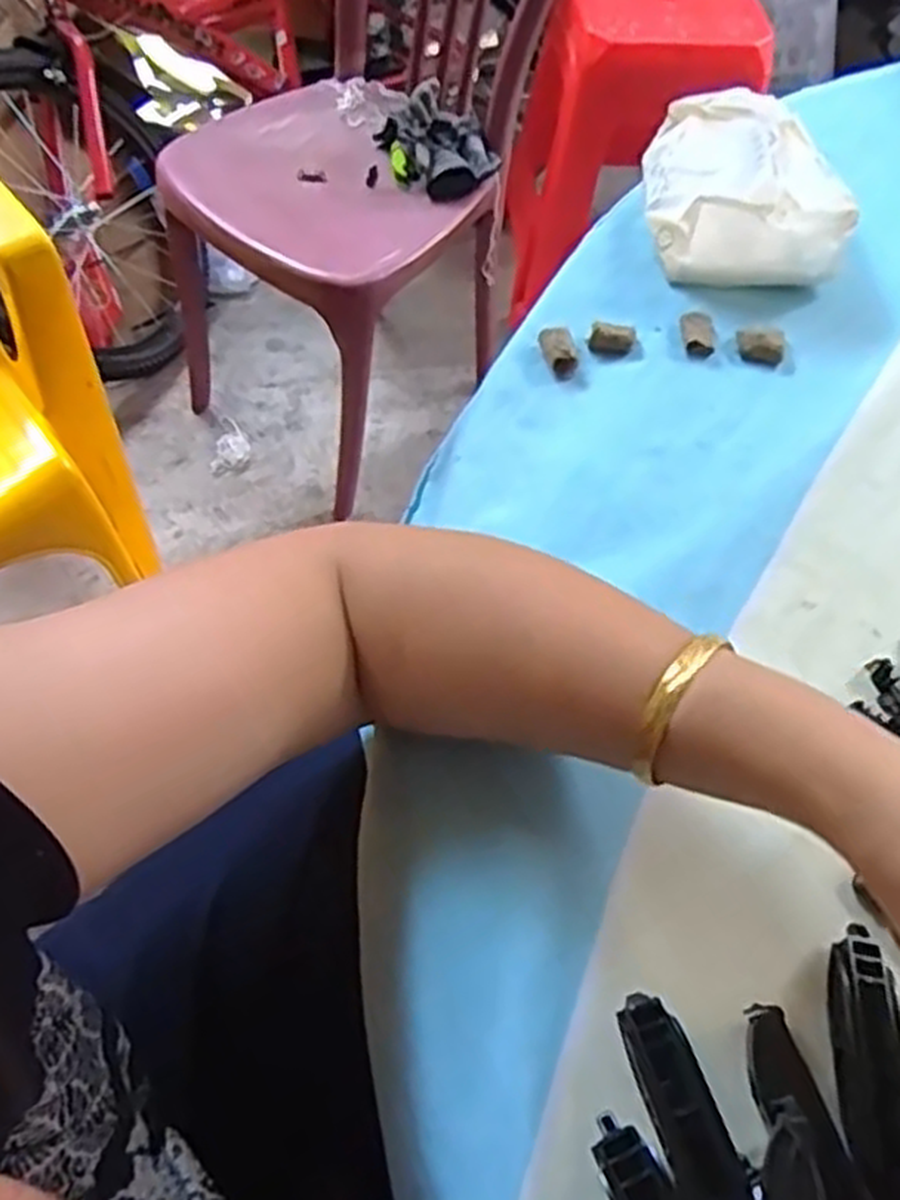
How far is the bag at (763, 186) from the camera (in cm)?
52.9
